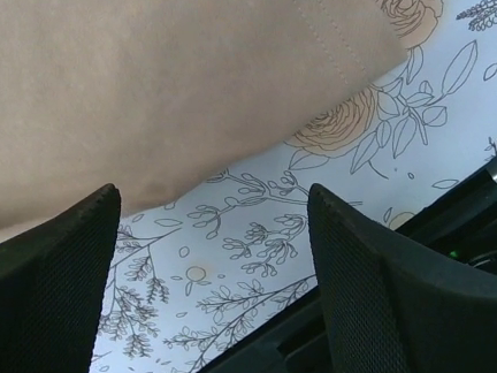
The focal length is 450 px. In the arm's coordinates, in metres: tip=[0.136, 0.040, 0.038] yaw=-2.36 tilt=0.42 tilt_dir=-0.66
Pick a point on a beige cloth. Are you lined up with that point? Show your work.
Beige cloth: pixel (74, 23)
Where the gripper would land: (217, 151)
Offset right in the picture ~ -0.050 m
Offset up in the picture ~ 0.049 m
Picture right, in the arm's axes = (cos(yaw), sin(yaw)) = (cos(-2.36), sin(-2.36)) = (-0.710, -0.704)
Picture up, in the arm's axes = (-sin(yaw), cos(yaw)) = (0.704, -0.710)
Move = offset right * picture right + offset up * picture up = -0.050 * (-0.710, -0.704) + 0.049 * (0.704, -0.710) = (0.070, 0.000) m
Target = tip + move = (0.136, 0.040) + (0.070, 0.000) = (0.206, 0.040) m
Length of the move = sqrt(0.070**2 + 0.000**2) = 0.070 m
Lined up (within 0.02 m)? 0.070 >= 0.02, so no
